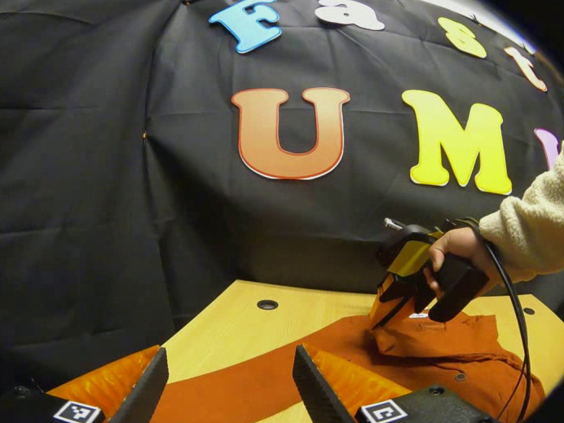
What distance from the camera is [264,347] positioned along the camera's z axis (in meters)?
0.399

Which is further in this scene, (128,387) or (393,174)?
(393,174)

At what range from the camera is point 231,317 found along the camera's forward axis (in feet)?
1.673

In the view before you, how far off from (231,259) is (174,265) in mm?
178

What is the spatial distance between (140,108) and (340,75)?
570mm

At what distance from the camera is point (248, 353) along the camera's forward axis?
0.376 m

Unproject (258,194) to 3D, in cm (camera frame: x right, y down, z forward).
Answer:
(-5.8, -5.1, 66.7)

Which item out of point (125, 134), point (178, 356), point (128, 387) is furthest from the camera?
point (125, 134)

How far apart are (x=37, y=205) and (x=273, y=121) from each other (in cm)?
64.6

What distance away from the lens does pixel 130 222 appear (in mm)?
627

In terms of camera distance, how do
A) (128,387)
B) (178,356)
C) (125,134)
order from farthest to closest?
(125,134) > (178,356) > (128,387)

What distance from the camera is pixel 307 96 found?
2.083 ft

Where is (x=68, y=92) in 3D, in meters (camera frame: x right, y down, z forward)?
(-0.525, -0.394, 0.445)

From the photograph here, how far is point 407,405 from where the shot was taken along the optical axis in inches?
2.39

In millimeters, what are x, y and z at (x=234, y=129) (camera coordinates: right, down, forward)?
(-120, -257, 670)

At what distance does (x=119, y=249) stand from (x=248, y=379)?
0.525 metres

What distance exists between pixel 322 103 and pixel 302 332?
618 mm

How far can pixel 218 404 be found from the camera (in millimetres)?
234

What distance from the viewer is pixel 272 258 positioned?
71.0cm

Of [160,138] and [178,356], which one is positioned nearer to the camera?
[178,356]

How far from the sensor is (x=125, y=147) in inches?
23.86

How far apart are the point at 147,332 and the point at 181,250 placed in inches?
12.57
